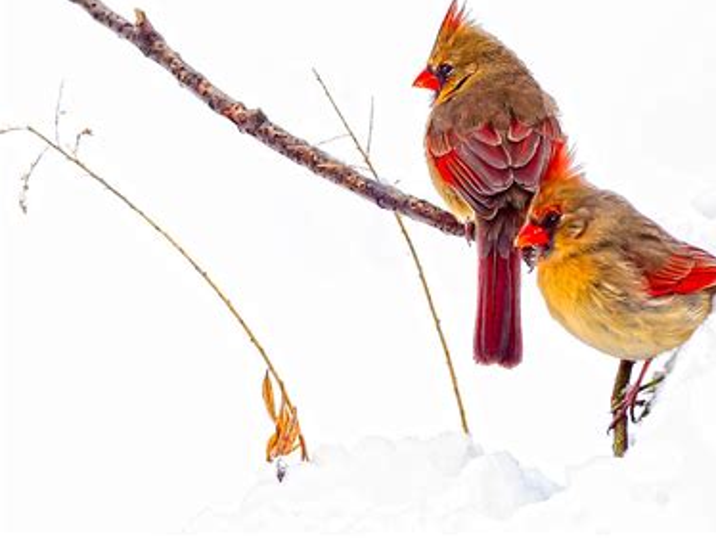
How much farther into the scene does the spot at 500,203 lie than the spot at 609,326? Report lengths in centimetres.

About 34.1 cm

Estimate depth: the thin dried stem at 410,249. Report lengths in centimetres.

About 108.1 cm

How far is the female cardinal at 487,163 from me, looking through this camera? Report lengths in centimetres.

About 126.5 cm

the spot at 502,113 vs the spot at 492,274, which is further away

The spot at 502,113

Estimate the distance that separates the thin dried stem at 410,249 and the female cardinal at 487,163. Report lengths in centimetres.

About 19.3 cm

